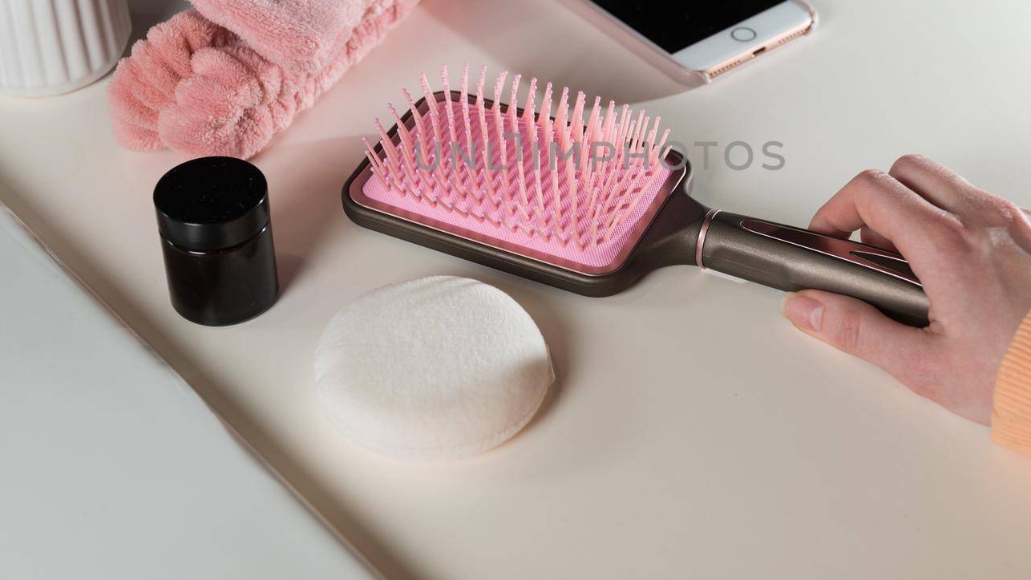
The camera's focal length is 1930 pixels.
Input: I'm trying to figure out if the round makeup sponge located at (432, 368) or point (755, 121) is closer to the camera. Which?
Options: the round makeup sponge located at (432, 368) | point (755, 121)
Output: the round makeup sponge located at (432, 368)
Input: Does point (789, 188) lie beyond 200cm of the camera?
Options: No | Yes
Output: No
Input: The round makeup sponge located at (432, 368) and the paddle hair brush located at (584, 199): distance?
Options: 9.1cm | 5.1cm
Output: 9.1cm
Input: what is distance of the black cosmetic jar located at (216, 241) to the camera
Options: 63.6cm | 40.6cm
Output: 63.6cm
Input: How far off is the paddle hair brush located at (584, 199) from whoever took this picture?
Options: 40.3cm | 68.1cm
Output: 68.1cm
